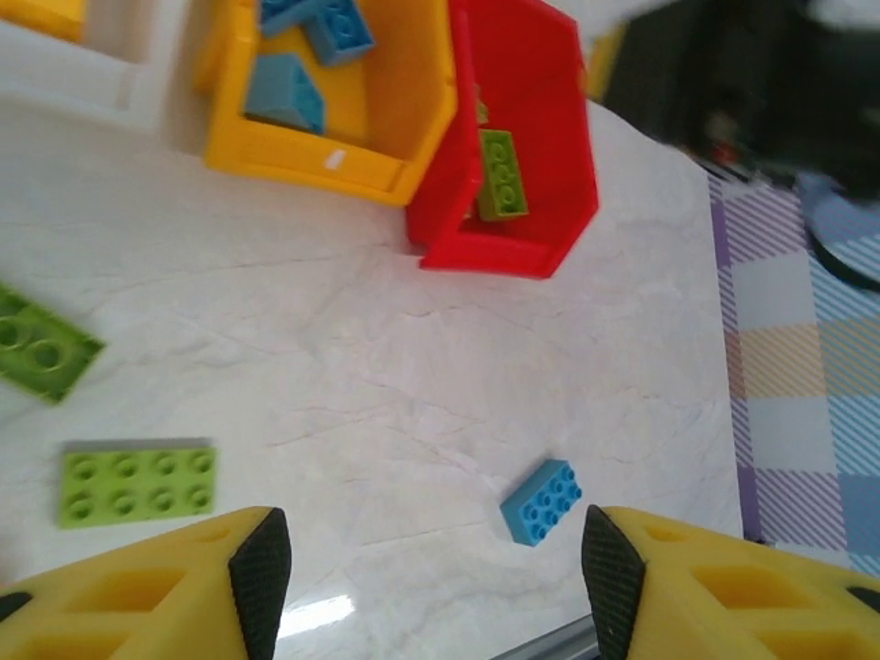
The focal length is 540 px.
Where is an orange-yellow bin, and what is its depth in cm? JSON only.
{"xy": [389, 102], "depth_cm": 32.6}
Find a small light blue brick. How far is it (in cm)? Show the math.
Location: (536, 508)
Endpoints: (522, 483), (558, 519)
Span in pixels = √((558 − 522)² + (519 − 483)²) = 51 px
True span ≈ 3.6 cm
Depth = focal length × true span ÷ span in pixels = 540 × 3.6 ÷ 51 = 38.1 cm
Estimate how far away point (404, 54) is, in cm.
31.4
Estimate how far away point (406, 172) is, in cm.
31.0
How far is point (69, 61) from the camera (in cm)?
21.4
